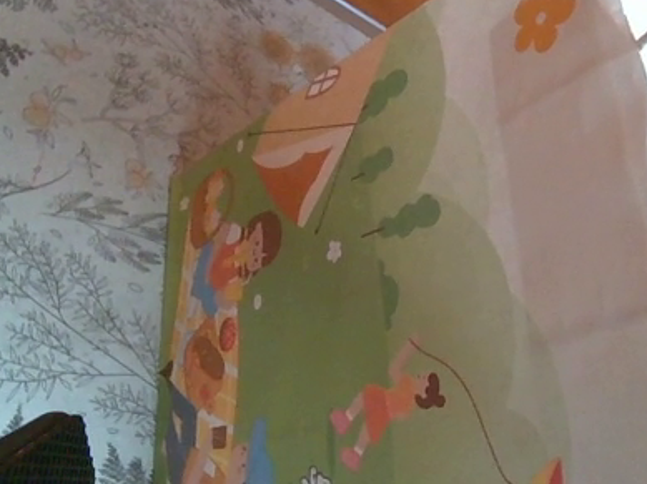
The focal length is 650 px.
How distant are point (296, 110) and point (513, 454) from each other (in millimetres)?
181

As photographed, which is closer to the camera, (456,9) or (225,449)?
(456,9)

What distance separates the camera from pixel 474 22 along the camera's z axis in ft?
0.72

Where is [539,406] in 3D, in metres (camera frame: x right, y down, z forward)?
(0.058, 0.044, 0.171)

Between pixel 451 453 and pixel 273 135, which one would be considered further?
pixel 273 135

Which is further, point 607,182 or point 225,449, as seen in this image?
point 225,449

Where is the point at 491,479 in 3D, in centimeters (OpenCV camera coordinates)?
(4.7, 6.6, 17.8)

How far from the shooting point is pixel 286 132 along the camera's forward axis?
0.30m

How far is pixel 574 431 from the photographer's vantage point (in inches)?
6.36

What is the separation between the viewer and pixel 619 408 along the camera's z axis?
0.500 ft

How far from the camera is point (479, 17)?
0.22m

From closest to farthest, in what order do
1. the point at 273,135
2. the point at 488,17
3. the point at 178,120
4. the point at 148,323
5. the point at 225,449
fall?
the point at 488,17 < the point at 225,449 < the point at 273,135 < the point at 148,323 < the point at 178,120

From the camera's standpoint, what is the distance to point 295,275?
0.27 metres

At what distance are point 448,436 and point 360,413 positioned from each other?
0.04 metres

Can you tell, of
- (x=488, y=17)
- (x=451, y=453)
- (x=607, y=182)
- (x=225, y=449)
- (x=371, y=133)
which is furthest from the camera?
(x=225, y=449)

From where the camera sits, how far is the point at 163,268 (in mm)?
361

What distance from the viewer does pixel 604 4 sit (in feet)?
0.59

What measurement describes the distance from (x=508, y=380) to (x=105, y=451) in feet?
0.69

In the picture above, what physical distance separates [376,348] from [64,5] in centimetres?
27.9

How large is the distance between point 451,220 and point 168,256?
19.6 cm

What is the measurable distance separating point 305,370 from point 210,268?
3.66 inches

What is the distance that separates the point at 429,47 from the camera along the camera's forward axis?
236 mm

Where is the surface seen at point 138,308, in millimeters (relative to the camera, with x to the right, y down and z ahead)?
(-94, 34, 345)
